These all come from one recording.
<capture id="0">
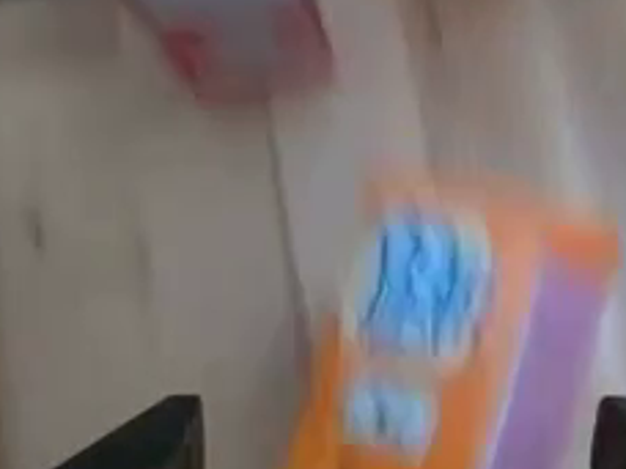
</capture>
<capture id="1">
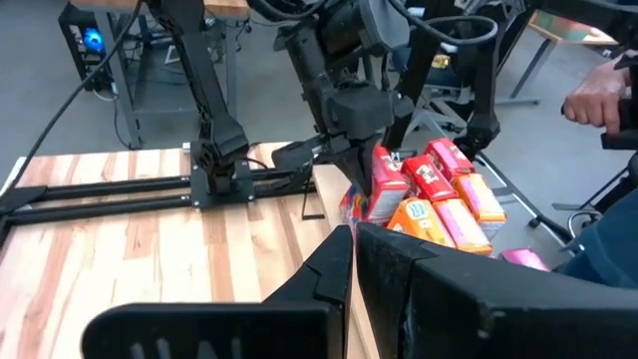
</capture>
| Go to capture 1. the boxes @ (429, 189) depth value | 39.5 centimeters |
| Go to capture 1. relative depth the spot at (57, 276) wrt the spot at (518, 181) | -176.3 centimeters |
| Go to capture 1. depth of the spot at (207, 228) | 63.0 centimeters |
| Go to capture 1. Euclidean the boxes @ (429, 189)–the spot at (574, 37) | 294.4 centimeters |
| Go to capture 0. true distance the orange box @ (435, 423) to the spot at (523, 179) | 15.2 centimeters |
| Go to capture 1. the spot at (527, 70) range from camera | 319.5 centimeters |
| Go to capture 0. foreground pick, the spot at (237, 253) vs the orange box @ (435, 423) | the orange box @ (435, 423) |
